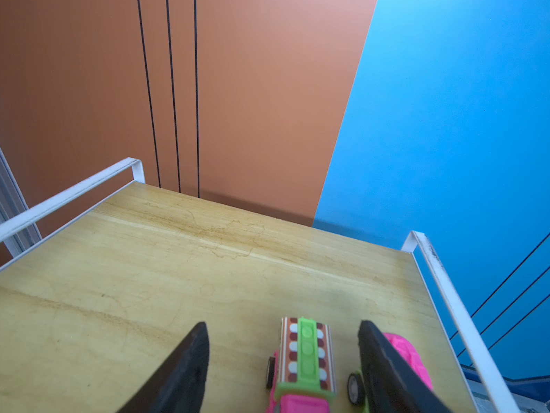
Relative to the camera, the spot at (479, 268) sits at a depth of 0.365 m.
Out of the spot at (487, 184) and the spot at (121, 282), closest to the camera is the spot at (121, 282).
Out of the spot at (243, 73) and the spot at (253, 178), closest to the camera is the spot at (243, 73).
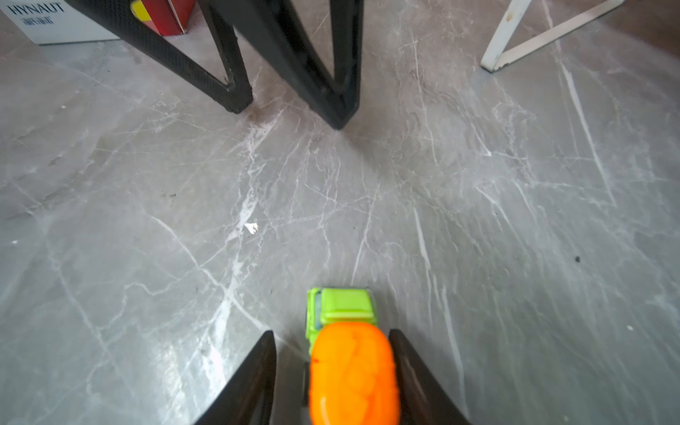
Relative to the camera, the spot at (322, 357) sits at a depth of 0.077 m.
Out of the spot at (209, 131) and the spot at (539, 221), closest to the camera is the spot at (539, 221).
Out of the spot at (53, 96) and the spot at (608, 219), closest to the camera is the spot at (608, 219).
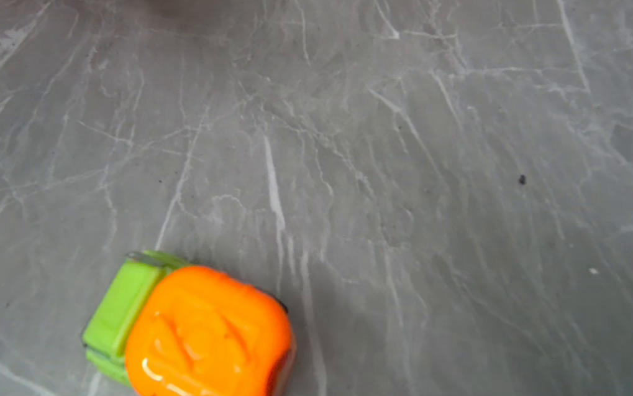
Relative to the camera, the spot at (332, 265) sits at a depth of 0.120 m.
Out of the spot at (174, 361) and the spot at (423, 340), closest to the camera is the spot at (174, 361).
